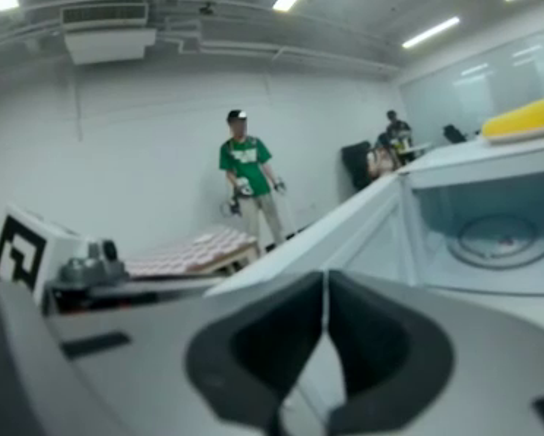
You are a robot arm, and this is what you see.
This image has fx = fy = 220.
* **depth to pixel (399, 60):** 407 cm.
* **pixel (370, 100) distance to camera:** 417 cm.
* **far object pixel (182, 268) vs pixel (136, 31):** Pixel (136, 31).
